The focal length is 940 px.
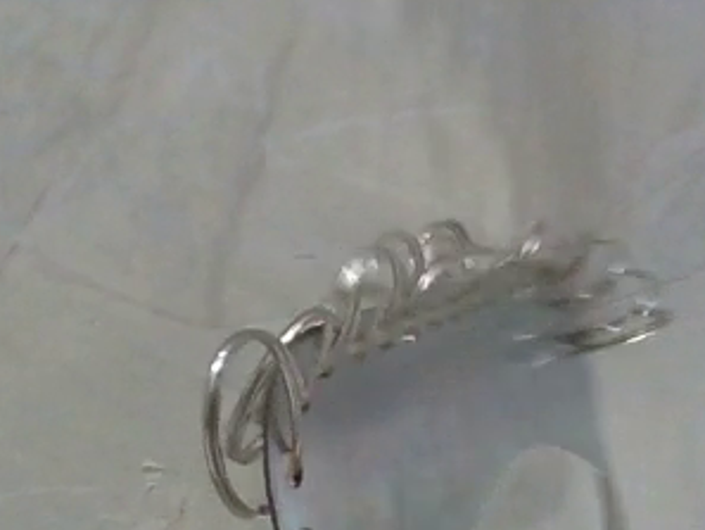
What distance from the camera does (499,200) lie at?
229 millimetres

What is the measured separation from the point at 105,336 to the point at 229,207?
3.7 centimetres

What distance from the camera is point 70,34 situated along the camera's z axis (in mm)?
178

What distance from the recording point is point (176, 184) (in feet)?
0.61

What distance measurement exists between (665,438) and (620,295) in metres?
0.04

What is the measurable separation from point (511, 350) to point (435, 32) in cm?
7.8

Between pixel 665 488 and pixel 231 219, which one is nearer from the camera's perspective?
pixel 231 219

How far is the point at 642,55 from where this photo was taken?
26.4 centimetres

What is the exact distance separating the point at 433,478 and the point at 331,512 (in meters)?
0.03

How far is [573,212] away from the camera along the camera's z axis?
0.24m

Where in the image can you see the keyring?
(483,433)

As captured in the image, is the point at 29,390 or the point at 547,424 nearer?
the point at 29,390

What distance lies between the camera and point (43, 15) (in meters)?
0.18

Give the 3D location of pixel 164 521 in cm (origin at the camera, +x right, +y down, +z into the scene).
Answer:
(-3.6, 4.9, 17.3)

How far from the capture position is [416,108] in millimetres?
220

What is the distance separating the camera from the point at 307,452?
19.0 cm

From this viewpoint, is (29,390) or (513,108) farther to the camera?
(513,108)

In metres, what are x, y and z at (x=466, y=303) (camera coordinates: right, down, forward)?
(0.026, 0.009, 0.218)
